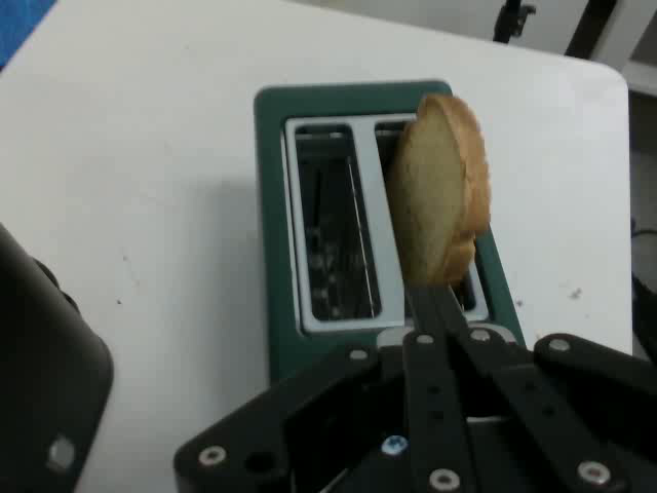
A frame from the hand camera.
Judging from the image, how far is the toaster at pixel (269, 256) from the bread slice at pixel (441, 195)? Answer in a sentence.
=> The distance separating the toaster at pixel (269, 256) and the bread slice at pixel (441, 195) is roughly 9.6 cm.
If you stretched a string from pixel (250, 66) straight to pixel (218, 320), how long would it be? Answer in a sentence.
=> Pixel (218, 320) lies at a distance from pixel (250, 66) of about 28.6 cm.
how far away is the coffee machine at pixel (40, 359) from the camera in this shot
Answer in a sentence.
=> The distance from the camera to the coffee machine at pixel (40, 359) is 34.5 cm.
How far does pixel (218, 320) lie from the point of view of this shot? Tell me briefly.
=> The camera's distance to pixel (218, 320) comes out to 47.9 cm.
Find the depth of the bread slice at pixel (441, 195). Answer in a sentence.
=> Relative to the camera, the bread slice at pixel (441, 195) sits at a depth of 32.4 cm.
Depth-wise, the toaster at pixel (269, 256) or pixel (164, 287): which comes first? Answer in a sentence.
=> The toaster at pixel (269, 256) and pixel (164, 287) differ in depth, and the closer of them is the toaster at pixel (269, 256).
